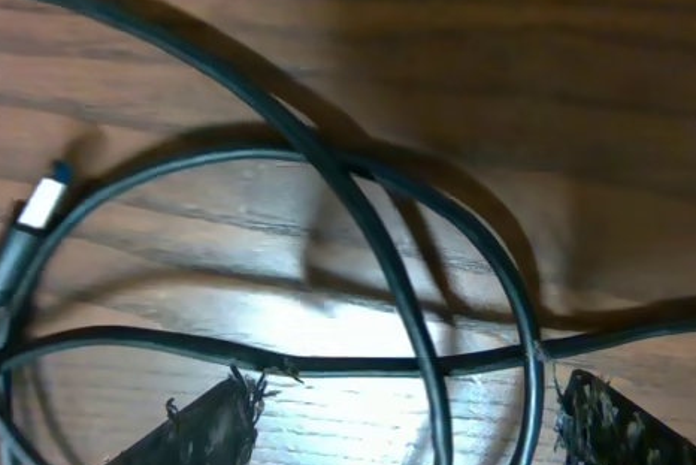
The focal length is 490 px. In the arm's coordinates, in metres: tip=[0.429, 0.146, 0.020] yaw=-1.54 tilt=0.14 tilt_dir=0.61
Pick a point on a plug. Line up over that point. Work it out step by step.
Plug: pixel (30, 225)
Going straight down, the gripper lands at: (400, 353)
Offset right in the image ≈ -0.090 m
Offset up in the image ≈ 0.032 m
Image right, in the arm's axes = (cos(yaw), sin(yaw)) = (cos(-1.54), sin(-1.54)) = (0.031, -1.000)
Image up, in the arm's axes = (-sin(yaw), cos(yaw)) = (1.000, 0.031)
Move = offset right × image right + offset up × image up = -0.090 × (0.031, -1.000) + 0.032 × (1.000, 0.031) = (0.029, 0.091) m
Goal = tip + move = (0.429, 0.146) + (0.029, 0.091) = (0.458, 0.237) m
Length of the move = √(0.029² + 0.091²) = 0.096 m
Lined up before moving (within 0.02 m)? 0.096 ≥ 0.02, so no
